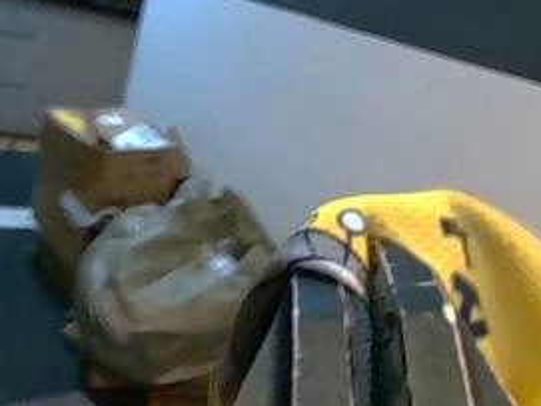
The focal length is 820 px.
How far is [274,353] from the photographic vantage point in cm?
8.4

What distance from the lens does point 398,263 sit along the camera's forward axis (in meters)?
0.10

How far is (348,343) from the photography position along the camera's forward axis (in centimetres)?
8.5

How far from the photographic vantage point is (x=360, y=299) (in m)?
0.10

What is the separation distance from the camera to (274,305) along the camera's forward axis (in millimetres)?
98

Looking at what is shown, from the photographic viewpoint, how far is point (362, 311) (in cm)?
9.4
